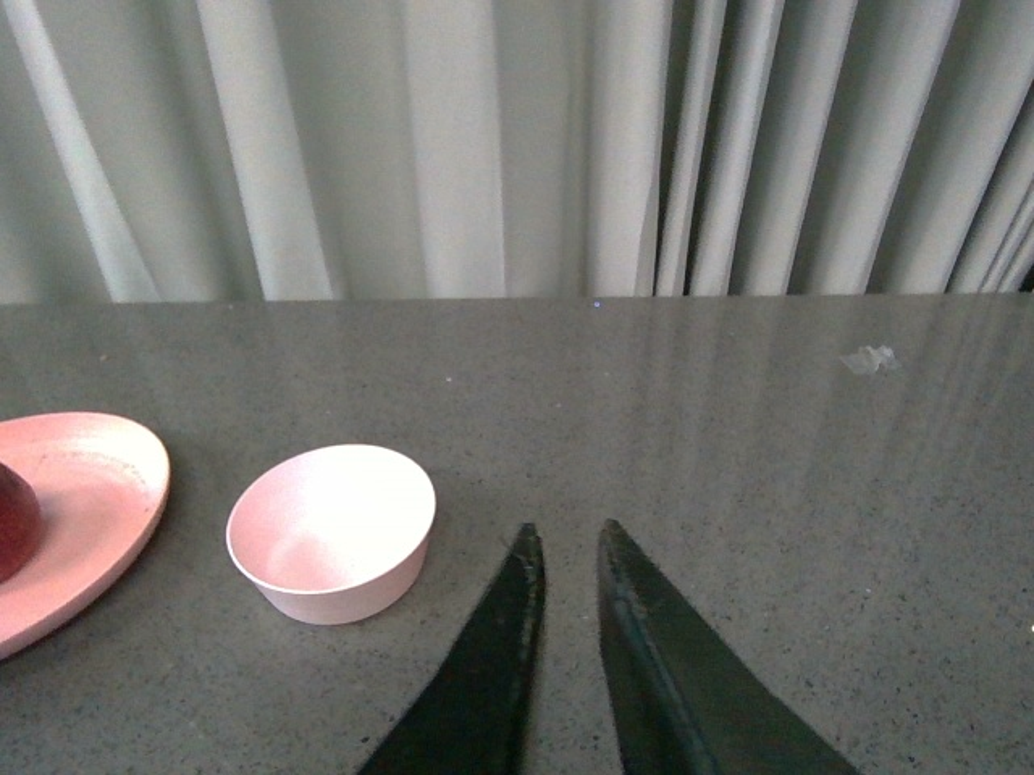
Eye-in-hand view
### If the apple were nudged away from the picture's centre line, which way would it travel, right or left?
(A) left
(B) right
(A)

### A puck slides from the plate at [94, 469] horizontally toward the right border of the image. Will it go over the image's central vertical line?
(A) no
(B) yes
(B)

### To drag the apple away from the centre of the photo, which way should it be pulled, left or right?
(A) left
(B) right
(A)

